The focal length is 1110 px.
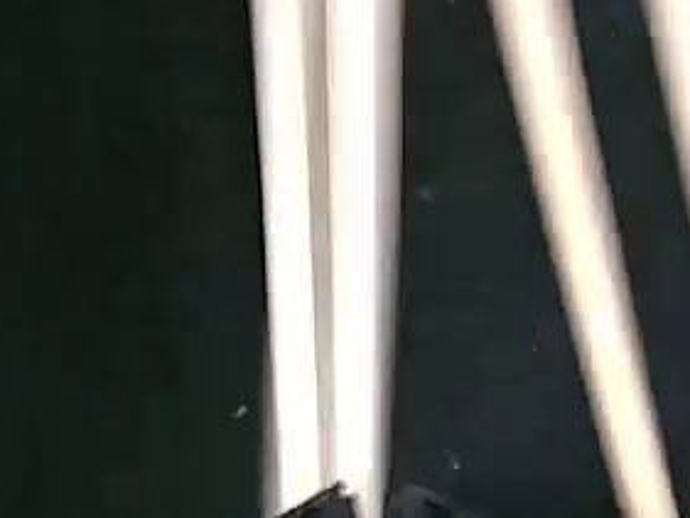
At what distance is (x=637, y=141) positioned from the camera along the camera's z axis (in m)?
0.151

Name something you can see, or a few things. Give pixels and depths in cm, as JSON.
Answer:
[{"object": "chopstick", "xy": [335, 244], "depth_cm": 15.3}]

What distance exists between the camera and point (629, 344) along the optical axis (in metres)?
0.155

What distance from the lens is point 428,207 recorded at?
152 millimetres

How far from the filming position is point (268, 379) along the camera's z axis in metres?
0.156

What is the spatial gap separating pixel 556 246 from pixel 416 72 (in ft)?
0.099

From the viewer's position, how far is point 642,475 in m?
0.158

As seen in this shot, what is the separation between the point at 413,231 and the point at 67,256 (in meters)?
0.046

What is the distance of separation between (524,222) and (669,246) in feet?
0.068

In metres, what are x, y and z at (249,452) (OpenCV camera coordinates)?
(-0.014, 0.028, 0.158)

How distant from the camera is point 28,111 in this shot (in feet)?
0.495

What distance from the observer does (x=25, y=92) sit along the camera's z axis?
0.151 metres

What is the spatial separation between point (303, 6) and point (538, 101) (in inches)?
1.31

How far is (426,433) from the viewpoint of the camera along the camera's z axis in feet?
0.512

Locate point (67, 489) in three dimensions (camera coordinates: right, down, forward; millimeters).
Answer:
(-39, 33, 158)
